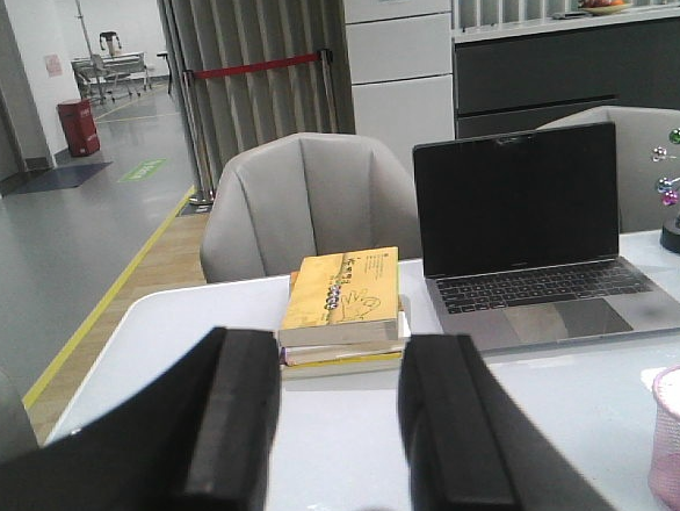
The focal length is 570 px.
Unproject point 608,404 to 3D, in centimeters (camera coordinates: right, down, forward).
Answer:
(27.9, 15.4, 59.8)

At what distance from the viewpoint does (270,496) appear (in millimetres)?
538

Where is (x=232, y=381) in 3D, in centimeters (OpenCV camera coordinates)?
(-1.8, 2.1, 9.8)

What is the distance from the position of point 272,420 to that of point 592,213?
0.866 m

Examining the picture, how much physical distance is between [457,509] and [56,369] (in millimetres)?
2478

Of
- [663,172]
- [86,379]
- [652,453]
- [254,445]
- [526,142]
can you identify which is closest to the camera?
[254,445]

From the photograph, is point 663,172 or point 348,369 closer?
point 348,369

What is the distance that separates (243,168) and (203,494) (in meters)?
1.157

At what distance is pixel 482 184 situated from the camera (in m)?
0.852

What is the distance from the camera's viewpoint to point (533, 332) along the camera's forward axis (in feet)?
2.354

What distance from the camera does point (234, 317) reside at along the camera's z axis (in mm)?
862

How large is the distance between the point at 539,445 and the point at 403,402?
28 millimetres

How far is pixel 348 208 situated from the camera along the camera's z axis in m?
1.222

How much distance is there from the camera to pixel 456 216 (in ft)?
2.833

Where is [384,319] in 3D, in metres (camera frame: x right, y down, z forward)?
(0.053, 0.076, 0.672)

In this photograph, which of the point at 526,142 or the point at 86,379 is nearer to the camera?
the point at 86,379

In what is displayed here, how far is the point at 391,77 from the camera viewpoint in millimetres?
3269

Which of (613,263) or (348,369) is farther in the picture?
(613,263)

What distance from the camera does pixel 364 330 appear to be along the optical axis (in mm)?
680

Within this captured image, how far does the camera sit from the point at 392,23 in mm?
3151

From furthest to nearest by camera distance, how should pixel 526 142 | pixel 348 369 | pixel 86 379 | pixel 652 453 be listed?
pixel 526 142 → pixel 86 379 → pixel 348 369 → pixel 652 453

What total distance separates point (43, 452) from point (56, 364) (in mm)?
2484

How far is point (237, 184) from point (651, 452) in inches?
35.43
